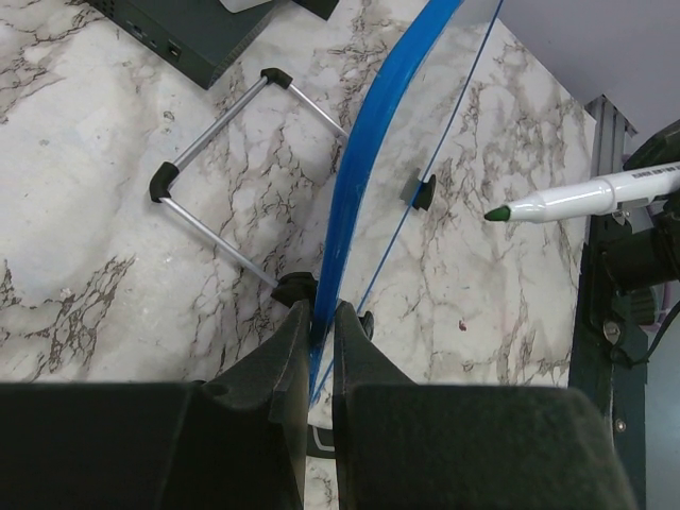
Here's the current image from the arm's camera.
Which object, point (657, 347) or point (80, 283), has more distance to the camera? Tell me briefly. Point (657, 347), I'd say.
Relative to the camera, is point (548, 330) nearer than point (374, 489)? No.
Which one is more distant from the lens: point (96, 133) or point (296, 69)? Answer in a sentence. The more distant is point (296, 69).
